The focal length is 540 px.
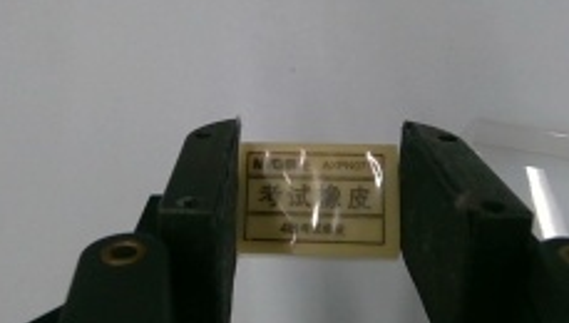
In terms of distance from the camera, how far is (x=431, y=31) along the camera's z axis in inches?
8.01

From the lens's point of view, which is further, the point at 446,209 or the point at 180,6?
the point at 180,6

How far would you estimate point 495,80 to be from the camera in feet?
0.65

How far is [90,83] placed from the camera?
0.647 ft

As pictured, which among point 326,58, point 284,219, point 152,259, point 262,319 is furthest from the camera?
point 326,58

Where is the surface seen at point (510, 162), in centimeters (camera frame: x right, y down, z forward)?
(7.8, 0.0, 19.0)

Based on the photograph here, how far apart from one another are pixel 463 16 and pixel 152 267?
0.18 m

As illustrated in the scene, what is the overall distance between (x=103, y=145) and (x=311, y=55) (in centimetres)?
8.3

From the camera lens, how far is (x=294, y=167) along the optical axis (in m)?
0.09

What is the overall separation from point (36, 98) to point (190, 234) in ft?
0.50

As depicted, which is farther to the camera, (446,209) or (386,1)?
(386,1)

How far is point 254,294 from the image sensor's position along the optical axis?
17.9cm

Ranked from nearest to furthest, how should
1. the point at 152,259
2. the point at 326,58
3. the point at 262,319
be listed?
1. the point at 152,259
2. the point at 262,319
3. the point at 326,58

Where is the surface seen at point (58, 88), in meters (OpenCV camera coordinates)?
(-0.084, -0.027, 0.197)

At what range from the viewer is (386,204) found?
8.9 centimetres

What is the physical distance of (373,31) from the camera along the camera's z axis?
0.20 meters

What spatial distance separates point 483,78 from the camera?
0.20 metres

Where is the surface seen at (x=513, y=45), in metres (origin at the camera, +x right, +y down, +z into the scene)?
(0.085, -0.043, 0.202)

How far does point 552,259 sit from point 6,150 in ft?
0.60

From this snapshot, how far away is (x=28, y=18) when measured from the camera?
0.20 m

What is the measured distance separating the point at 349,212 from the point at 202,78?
124 millimetres

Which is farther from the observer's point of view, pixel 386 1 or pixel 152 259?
pixel 386 1
